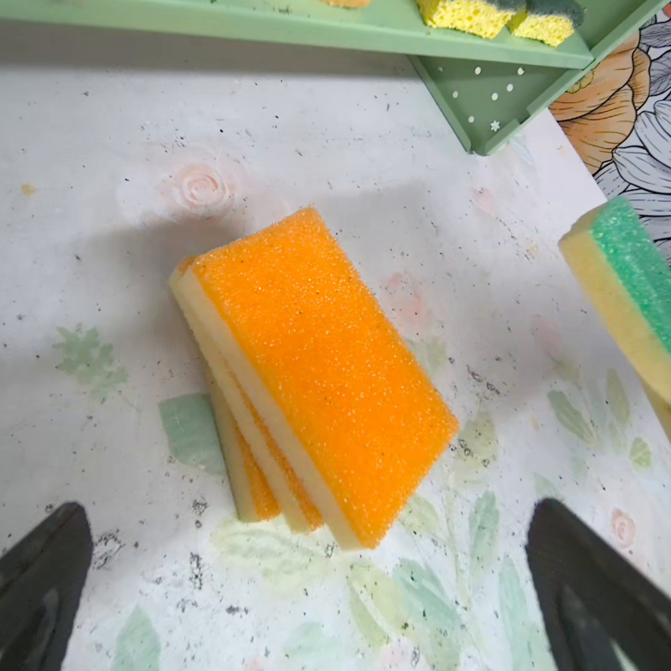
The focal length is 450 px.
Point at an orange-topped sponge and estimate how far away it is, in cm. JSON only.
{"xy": [361, 425], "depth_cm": 17.5}
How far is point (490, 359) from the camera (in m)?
0.335
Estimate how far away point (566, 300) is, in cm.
43.1
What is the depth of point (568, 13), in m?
0.278
